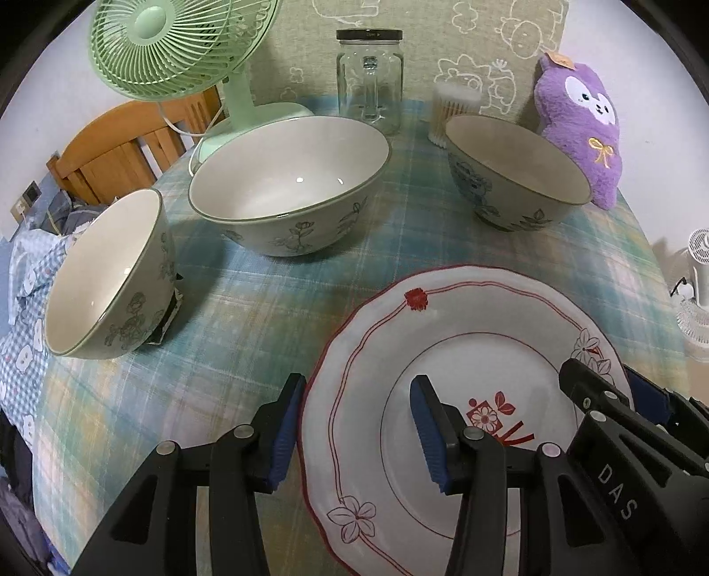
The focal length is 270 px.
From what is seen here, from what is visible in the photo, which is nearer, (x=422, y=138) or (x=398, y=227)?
(x=398, y=227)

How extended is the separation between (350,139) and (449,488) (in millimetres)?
199

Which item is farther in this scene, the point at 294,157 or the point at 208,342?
the point at 294,157

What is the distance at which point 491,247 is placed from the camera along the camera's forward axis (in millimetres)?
191

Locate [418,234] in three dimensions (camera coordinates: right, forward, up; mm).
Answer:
(46, 196, 57)

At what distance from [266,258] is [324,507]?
0.164 meters

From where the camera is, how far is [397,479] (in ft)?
0.358

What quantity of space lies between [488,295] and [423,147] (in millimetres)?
218

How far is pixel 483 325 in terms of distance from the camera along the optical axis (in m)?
0.143

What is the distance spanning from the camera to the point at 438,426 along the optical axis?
81mm

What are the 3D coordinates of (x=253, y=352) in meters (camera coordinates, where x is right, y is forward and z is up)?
(-0.063, 0.155, -0.025)

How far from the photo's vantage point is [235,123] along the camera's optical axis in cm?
27.0

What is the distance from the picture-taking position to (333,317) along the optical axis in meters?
0.165

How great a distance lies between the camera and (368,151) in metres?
0.151

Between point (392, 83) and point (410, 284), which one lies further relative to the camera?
point (392, 83)

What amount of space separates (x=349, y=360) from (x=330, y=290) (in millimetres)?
67

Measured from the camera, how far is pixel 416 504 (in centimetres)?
10.3
